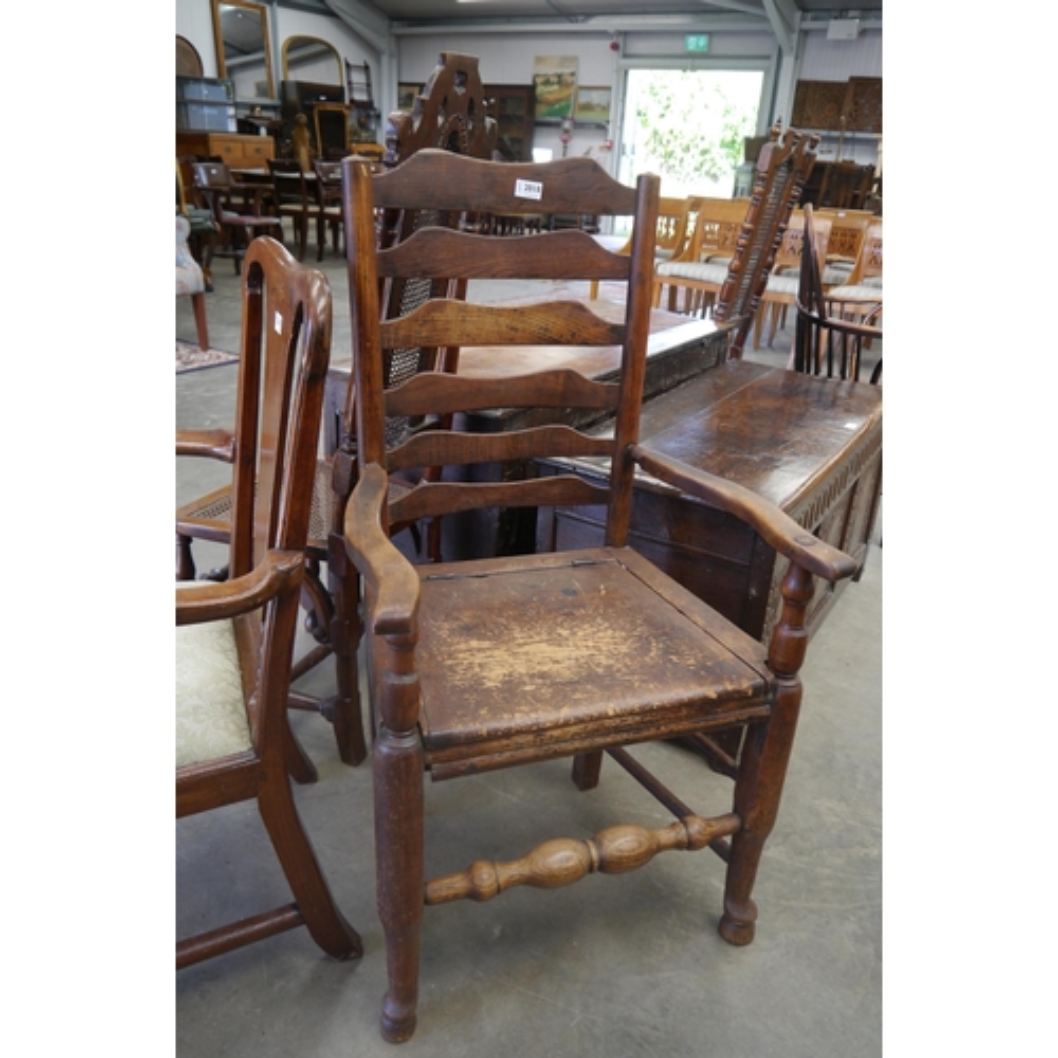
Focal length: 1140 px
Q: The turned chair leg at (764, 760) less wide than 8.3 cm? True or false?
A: true
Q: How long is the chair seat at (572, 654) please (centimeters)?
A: Best guess, 51.0 cm.
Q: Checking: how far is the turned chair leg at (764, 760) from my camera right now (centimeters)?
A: 173.5 cm or so.
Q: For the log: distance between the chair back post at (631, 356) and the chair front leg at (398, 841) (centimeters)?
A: Somewhere around 92.1 cm.
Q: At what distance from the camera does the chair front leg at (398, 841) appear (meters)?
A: It's about 1.555 m away.
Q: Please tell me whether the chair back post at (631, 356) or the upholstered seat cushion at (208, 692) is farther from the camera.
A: the chair back post
